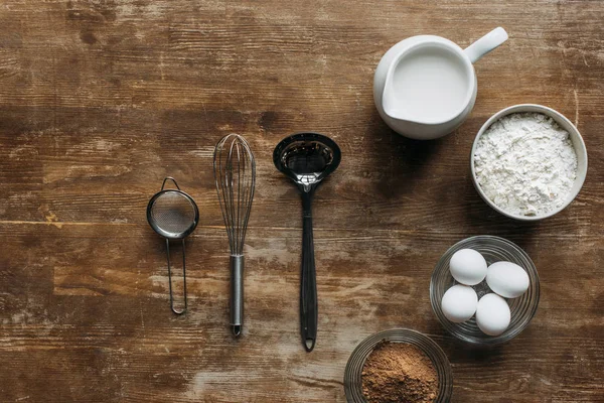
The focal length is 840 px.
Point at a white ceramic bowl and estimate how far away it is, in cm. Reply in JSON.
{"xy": [575, 143], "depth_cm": 105.6}
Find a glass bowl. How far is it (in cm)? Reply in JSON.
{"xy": [515, 304], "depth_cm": 109.5}
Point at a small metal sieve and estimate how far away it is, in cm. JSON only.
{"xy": [173, 225], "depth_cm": 110.1}
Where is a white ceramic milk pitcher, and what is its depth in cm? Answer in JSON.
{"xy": [429, 84], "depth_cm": 102.9}
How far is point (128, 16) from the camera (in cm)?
110.6
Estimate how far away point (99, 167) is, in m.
1.11
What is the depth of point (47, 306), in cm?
111.9
